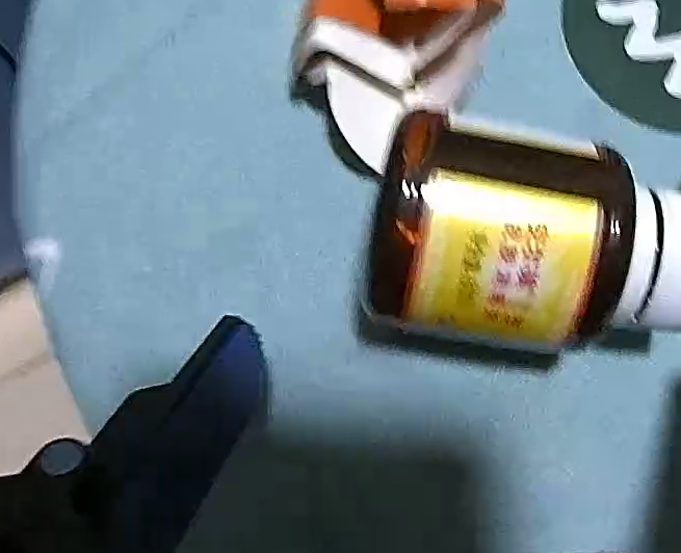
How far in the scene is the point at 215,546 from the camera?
14.3cm

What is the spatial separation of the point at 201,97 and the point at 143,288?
2.06 inches

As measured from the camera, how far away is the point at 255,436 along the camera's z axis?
148 mm

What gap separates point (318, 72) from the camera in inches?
5.84

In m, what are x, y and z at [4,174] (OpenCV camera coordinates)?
(-0.342, -0.081, 0.575)

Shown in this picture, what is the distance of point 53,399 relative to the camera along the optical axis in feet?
2.61

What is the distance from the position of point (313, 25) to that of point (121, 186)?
6.6 centimetres

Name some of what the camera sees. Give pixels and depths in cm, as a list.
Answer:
- brown pill bottle [523,247]: 11.0 cm
- round teal table [190,149]: 16.4 cm

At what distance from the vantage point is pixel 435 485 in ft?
0.46

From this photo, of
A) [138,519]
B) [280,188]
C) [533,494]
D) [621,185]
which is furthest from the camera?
[280,188]

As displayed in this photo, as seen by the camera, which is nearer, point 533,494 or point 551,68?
point 533,494

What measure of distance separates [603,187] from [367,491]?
85 mm

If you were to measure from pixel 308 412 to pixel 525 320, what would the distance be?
2.26 inches

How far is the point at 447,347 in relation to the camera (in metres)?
0.15

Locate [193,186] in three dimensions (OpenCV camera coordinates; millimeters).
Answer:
(-38, -21, 161)

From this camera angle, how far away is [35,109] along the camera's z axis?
6.73 inches

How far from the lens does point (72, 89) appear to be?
0.17 meters
